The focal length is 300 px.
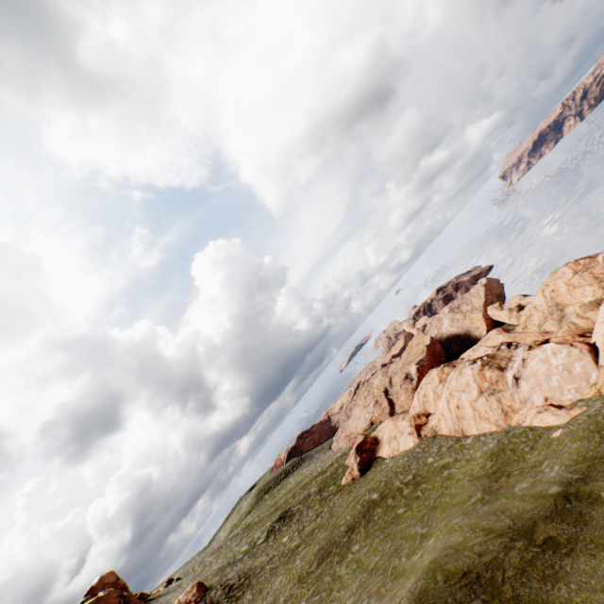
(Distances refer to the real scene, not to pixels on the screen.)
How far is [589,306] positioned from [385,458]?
111 ft

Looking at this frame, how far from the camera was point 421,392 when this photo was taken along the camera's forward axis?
5009 centimetres

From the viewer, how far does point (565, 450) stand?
63.0 feet

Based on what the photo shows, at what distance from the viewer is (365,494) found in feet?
112

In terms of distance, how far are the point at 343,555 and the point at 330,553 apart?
82.3 inches

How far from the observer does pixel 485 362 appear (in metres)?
32.7

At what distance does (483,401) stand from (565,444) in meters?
11.8

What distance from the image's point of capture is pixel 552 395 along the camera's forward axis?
2642cm

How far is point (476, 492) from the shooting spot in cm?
2117

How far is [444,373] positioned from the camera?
1880 inches

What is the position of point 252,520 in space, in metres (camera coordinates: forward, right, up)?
(58.38, -9.58, -42.23)

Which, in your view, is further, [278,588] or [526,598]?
[278,588]

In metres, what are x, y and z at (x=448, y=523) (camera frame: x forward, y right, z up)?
(18.77, 9.12, -13.75)

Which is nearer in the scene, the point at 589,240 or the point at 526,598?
the point at 526,598

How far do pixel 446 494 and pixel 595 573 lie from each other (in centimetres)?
1457

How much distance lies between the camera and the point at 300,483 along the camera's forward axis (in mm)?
62250

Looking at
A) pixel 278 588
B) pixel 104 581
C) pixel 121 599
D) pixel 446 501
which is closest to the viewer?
pixel 446 501

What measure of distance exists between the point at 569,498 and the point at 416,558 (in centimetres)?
906

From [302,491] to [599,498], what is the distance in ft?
168

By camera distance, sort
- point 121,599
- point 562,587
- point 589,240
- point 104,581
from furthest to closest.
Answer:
1. point 589,240
2. point 104,581
3. point 121,599
4. point 562,587

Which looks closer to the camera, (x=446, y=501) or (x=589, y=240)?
(x=446, y=501)

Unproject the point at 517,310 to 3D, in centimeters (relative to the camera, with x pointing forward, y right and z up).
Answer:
(6456, 4610, -192)

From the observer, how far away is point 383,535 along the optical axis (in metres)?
24.9
